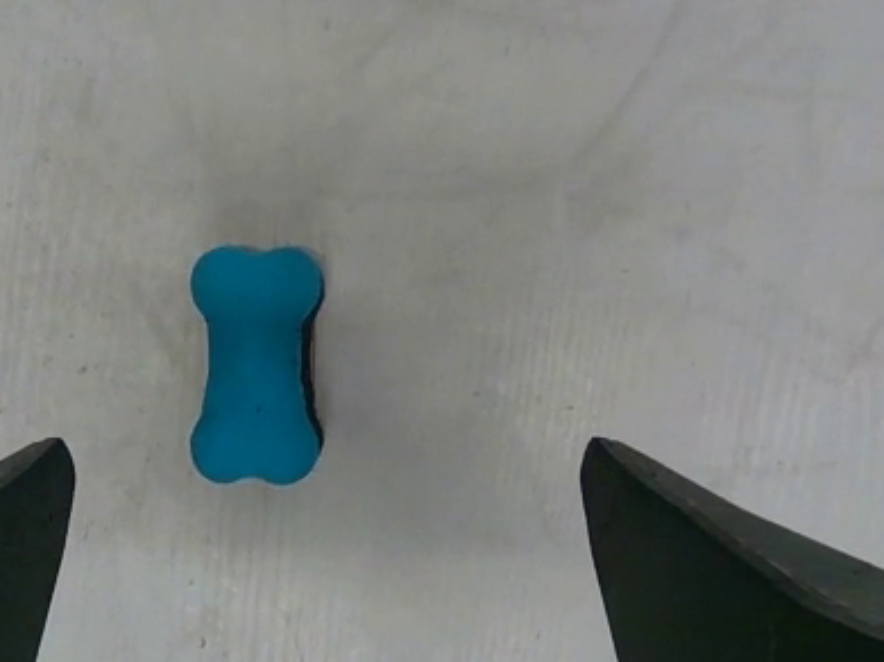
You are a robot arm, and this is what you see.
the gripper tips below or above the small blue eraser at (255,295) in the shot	below
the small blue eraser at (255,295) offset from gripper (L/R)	left 2.2 centimetres
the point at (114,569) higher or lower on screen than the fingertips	lower
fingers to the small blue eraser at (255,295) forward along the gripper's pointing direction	10.7 centimetres
